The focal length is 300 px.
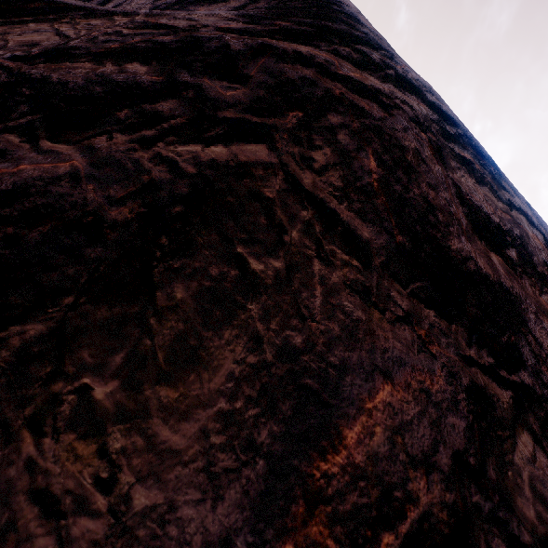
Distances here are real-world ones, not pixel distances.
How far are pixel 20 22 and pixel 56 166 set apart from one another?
1.54 metres

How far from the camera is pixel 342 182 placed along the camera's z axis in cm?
125

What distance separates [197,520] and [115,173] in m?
0.94

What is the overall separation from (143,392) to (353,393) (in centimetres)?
51

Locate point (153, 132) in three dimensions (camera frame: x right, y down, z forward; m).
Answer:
(-0.45, -0.53, 1.11)

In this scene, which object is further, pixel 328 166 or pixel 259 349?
pixel 328 166

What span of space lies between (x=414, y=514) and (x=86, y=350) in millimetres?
800

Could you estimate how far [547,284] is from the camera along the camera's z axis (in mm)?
1564

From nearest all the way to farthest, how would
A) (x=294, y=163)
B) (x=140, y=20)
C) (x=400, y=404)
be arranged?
(x=400, y=404), (x=294, y=163), (x=140, y=20)

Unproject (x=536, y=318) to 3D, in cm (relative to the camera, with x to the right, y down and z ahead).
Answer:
(115, 20, 131)

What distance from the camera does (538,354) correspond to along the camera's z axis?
3.94 feet

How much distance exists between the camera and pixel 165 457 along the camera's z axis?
57 cm

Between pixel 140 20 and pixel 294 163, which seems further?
pixel 140 20

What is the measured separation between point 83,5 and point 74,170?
2.11m

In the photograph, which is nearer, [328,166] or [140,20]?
[328,166]

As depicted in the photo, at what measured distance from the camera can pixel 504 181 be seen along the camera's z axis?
201 centimetres

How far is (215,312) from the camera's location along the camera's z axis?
782mm

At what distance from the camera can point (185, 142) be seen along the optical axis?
1.12 m

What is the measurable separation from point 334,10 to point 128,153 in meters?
4.09

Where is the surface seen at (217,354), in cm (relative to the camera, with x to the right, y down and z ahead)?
(-14, 20, 72)

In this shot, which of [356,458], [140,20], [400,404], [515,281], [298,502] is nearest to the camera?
[298,502]

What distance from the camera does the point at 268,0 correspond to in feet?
16.1

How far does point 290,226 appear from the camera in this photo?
3.36ft
